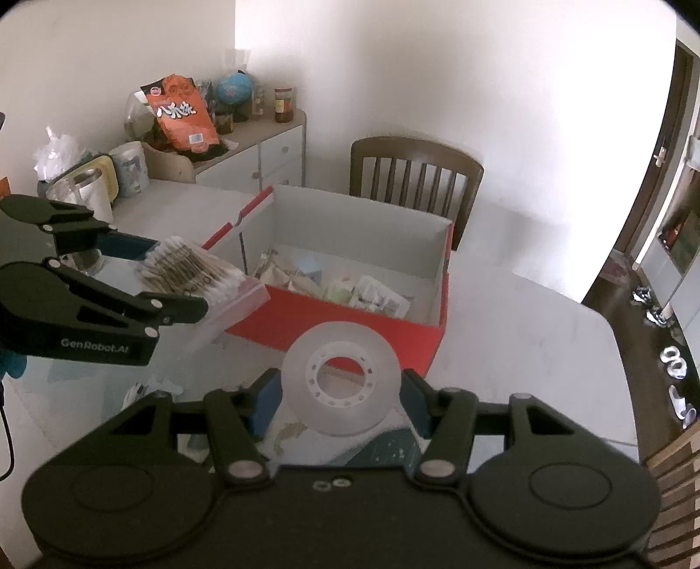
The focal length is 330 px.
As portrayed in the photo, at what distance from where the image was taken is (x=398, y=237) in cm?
46.8

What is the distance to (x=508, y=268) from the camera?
1.196 meters

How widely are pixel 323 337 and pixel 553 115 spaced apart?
43.70 inches

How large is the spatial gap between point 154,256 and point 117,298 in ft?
0.318

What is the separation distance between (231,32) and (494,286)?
1.346m

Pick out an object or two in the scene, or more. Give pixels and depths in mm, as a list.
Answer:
- orange snack bag [183, 114]: 642 mm
- pale worktop [525, 342]: 419 mm
- low white cabinet [262, 153]: 959 mm

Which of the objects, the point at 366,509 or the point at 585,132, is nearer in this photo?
the point at 366,509

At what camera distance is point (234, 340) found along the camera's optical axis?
0.393 m

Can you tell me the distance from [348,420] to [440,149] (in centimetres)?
105.5

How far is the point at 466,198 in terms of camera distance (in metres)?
1.033

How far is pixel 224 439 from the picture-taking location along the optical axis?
0.219 feet

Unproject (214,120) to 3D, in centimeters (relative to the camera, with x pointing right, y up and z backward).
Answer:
(-43.7, 61.2, -92.3)

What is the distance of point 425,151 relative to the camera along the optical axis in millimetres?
987

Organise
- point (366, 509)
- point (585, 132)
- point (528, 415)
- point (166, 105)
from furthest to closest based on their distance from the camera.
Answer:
point (585, 132) → point (166, 105) → point (528, 415) → point (366, 509)

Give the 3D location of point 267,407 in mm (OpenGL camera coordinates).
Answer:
(-26, -37, -107)

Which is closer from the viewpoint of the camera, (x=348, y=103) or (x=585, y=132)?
(x=585, y=132)

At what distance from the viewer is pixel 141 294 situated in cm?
15.0

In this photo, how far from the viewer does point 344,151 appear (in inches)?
46.04
